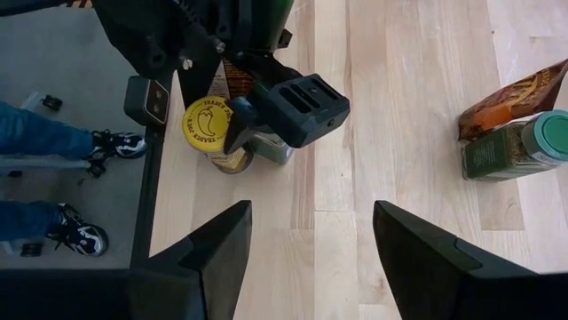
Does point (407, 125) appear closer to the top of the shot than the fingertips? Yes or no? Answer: yes
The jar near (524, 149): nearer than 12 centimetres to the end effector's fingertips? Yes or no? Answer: no
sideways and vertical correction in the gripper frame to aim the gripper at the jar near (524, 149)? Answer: right 19.6 centimetres / down 2.2 centimetres
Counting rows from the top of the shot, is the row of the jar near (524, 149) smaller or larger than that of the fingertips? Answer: smaller
